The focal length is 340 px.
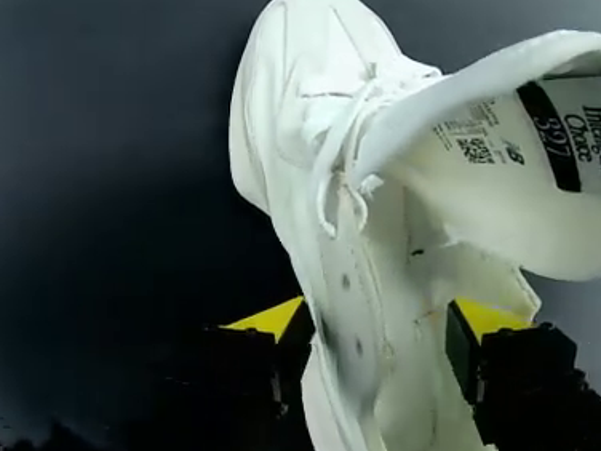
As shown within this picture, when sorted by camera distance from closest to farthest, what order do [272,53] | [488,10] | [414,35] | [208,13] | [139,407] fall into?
[272,53] < [139,407] < [208,13] < [414,35] < [488,10]

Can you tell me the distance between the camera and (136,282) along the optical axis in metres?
0.172

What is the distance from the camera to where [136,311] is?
6.73 inches

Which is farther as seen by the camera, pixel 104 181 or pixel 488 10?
pixel 488 10

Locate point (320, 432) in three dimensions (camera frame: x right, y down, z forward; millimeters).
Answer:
(4, 126, 178)

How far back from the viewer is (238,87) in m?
0.169

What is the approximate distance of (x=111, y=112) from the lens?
175mm

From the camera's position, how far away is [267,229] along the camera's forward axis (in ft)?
0.615

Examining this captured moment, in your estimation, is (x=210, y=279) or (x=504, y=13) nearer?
(x=210, y=279)

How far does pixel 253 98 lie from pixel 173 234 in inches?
3.47

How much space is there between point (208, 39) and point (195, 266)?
0.454 ft

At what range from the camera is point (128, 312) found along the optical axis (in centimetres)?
17.0

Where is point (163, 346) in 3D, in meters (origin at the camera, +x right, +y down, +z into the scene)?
(-0.080, 0.069, 0.172)

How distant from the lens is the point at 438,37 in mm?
221

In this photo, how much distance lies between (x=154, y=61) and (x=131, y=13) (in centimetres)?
4.9

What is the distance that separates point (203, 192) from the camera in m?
0.183

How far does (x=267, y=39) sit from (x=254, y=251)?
109 millimetres

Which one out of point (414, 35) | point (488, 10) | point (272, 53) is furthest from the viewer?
point (488, 10)

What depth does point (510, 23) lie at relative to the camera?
0.792ft

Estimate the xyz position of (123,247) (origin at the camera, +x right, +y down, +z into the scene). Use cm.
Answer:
(-10.1, 1.5, 17.2)

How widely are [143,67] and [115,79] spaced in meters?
0.020

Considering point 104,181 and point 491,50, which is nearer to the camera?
point 104,181

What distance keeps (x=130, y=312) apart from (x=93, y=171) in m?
0.081
